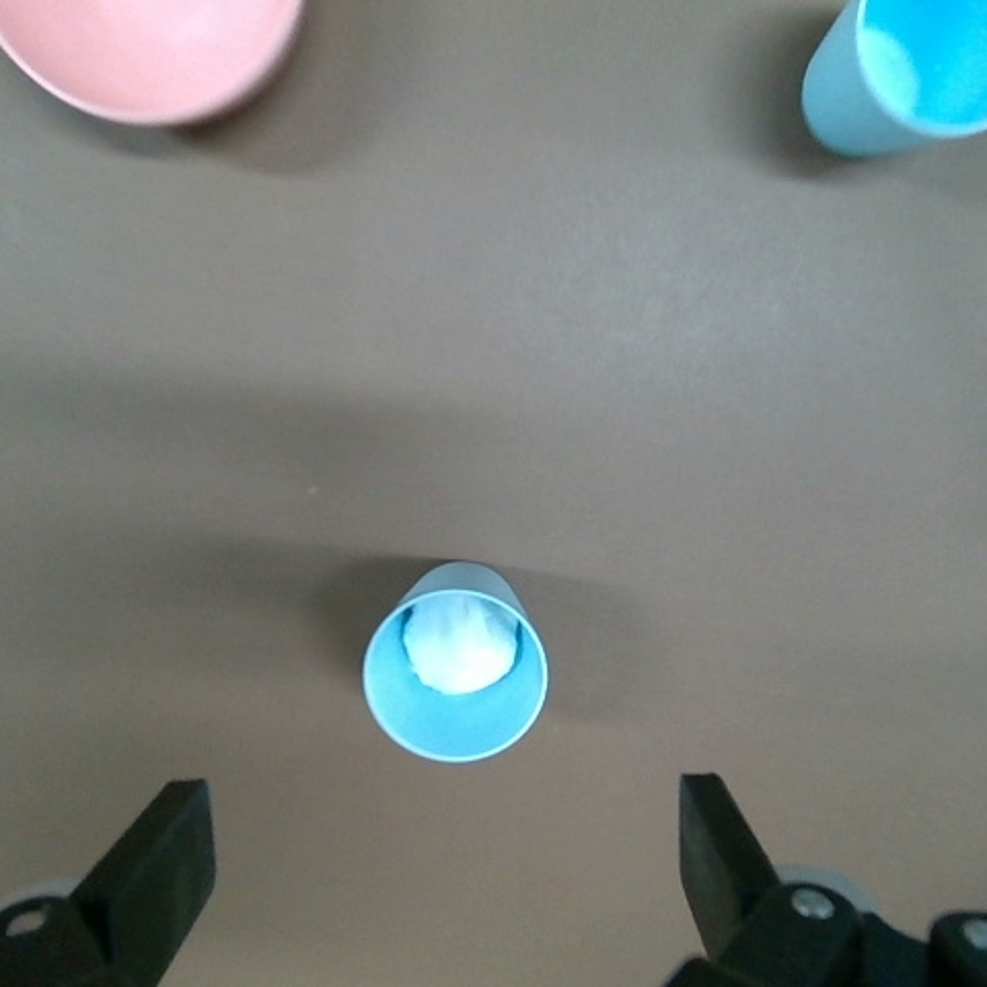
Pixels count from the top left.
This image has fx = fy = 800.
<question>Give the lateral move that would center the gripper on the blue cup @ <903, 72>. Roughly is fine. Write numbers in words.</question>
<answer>right: one hundred ninety-four millimetres</answer>
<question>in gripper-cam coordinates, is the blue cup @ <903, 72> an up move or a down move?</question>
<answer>up</answer>
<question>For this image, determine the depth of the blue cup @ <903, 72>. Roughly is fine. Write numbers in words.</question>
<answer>three hundred fifty-four millimetres</answer>
